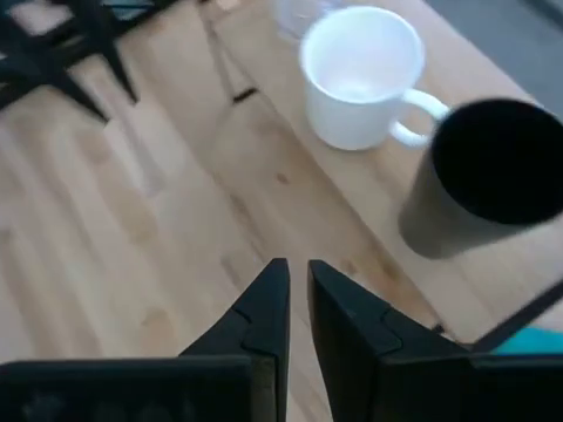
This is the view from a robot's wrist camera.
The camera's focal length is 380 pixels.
Could you estimate how far the point at column 289, row 66 is from the camera (cm)? about 39.1 centimeters
Depth estimate for the point at column 277, row 160, please. I need it in cm. about 52.3 centimeters
closer one? the point at column 548, row 259 / the point at column 120, row 19 the point at column 548, row 259
For this image, determine the depth of the point at column 36, row 249. I need it in cm. about 51.4 centimeters
